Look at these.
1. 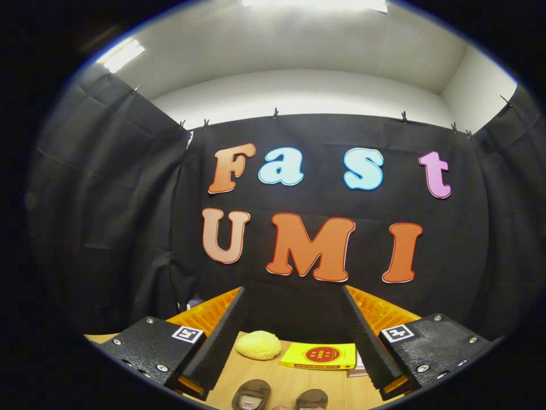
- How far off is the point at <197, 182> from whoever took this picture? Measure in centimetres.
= 115.9
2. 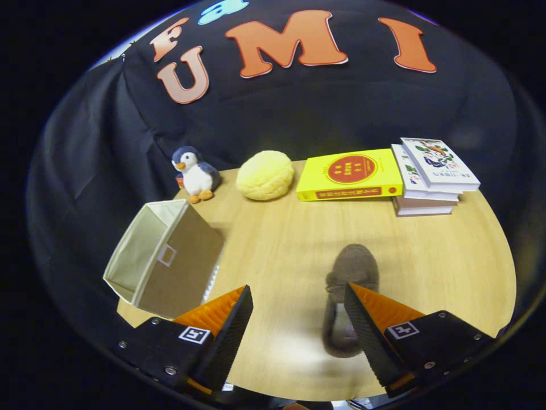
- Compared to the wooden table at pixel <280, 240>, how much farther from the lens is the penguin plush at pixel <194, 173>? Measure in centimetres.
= 18.9
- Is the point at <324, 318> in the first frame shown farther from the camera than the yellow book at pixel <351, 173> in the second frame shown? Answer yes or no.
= yes
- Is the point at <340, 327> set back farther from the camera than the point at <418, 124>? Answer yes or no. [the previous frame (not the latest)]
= no
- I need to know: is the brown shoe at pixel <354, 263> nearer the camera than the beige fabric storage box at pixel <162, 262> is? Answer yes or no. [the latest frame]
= yes
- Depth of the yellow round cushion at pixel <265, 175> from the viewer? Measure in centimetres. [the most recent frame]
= 46.8
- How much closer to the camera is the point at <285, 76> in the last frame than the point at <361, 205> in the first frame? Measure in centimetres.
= 29.4
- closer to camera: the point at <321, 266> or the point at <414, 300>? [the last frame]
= point at <414, 300>
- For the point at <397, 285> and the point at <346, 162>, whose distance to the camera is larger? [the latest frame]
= point at <346, 162>
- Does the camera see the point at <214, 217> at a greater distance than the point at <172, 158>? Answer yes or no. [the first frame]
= no
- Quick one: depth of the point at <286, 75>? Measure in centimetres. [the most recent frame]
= 46.2
